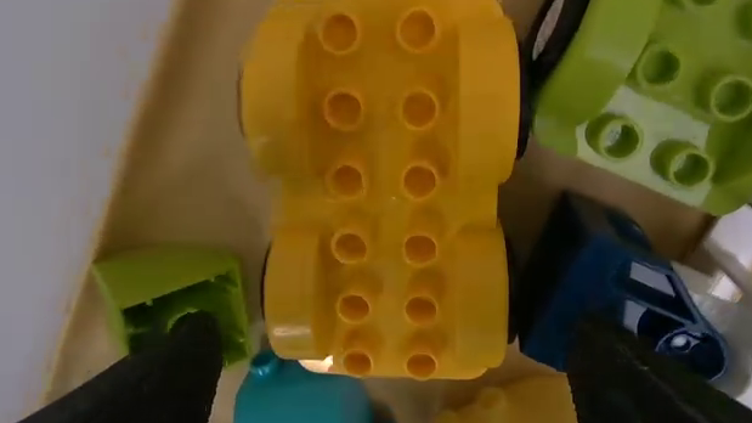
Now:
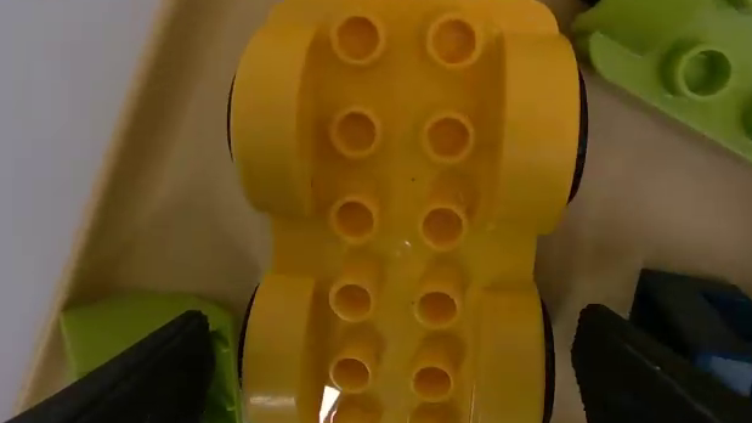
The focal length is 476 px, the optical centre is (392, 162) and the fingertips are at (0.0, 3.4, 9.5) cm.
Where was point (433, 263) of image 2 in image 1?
[414, 212]
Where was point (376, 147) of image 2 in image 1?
[361, 121]
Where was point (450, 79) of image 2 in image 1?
[417, 61]
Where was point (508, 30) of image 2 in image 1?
[462, 18]
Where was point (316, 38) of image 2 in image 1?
[305, 34]
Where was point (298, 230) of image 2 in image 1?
[302, 193]
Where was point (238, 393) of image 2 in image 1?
[249, 327]
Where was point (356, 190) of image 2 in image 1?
[347, 156]
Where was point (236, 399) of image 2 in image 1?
[246, 332]
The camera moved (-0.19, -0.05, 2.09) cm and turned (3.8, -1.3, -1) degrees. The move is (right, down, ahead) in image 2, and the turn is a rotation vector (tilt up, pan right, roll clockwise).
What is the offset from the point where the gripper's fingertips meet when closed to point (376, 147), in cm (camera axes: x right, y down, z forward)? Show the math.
Match in image 1: (361, 121)
Lens distortion: small
With the camera's turn undone = (361, 121) rotated by (-3.8, 1.3, 1) degrees = (372, 152)
Shift in y = 152 - 147 = 5 px, too small to triangulate
Estimated depth ≈ 7.8 cm
Right of the camera = (x - centre x) * depth / focal length = (376 - 392) * 7.8 / 476 = -0.3 cm
Down from the camera = (y - centre y) * depth / focal length = (147 - 162) * 7.8 / 476 = -0.2 cm
From the fingertips = (right, down, depth) - fingertips = (-0.3, -0.2, 7.8) - (0.0, 3.4, 9.5) = (-0.3, -3.6, -1.7) cm
Between the fingers? no
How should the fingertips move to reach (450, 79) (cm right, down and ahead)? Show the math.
Match in image 1: (417, 61)
Lens distortion: small
With the camera's turn undone = (417, 61) rotated by (-3.8, 1.3, 1) degrees = (429, 94)
Shift in x = 429 - 450 = -21 px
Pixels from centre = 429 - 392 = 37 px
Depth = (focal length * move right - pixels from centre * move ahead) / shift = (476 * (-0.19) - 37 * 2.09) / (-21) = (-90.44 - 77.33) / (-21) = -167.77 / (-21) = 8.0 cm
Right of the camera = (x - centre x) * depth / focal length = (450 - 392) * 8.0 / 476 = 1.0 cm
Down from the camera = (y - centre y) * depth / focal length = (79 - 162) * 8.0 / 476 = -1.4 cm
From the fingertips = (right, down, depth) - fingertips = (1.0, -1.4, 8.0) - (0.0, 3.4, 9.5) = (1.0, -4.8, -1.5) cm
Between the fingers? no
